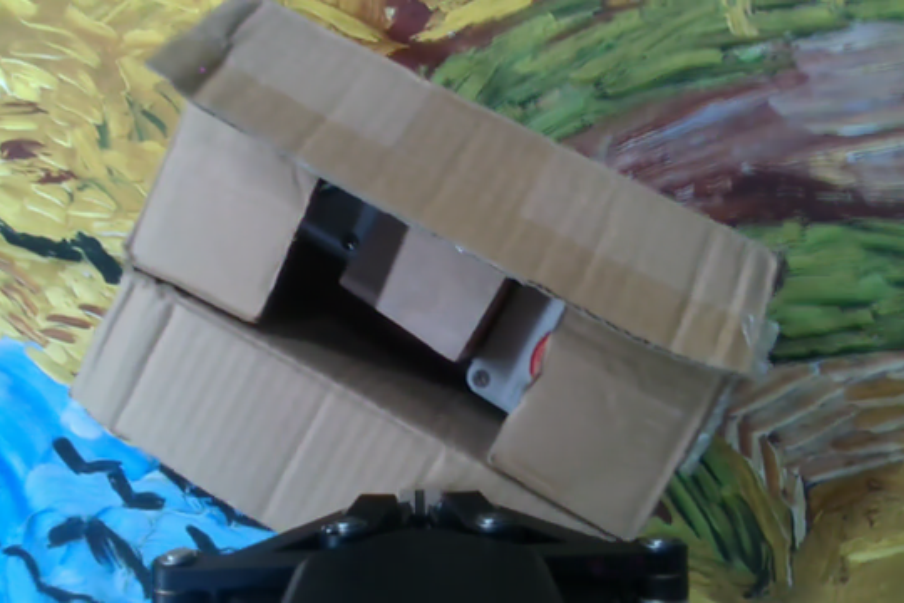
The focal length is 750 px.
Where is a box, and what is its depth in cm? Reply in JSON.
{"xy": [292, 416], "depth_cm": 26.4}
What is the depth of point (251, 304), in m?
0.270
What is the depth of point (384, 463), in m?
0.258
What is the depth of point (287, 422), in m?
0.264
